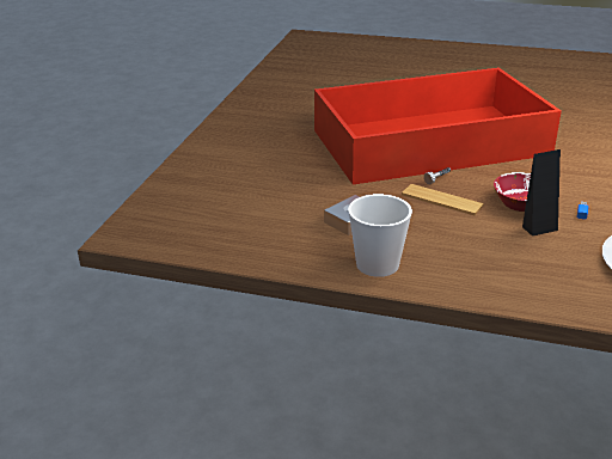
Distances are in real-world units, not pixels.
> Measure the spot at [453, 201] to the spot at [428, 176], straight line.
about 70 mm
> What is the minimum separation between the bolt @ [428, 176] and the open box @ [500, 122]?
about 10 mm
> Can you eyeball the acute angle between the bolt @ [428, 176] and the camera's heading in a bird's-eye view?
about 51 degrees
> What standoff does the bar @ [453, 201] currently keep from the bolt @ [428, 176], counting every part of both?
about 17 mm
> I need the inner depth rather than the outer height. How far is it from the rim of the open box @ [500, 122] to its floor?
about 73 mm
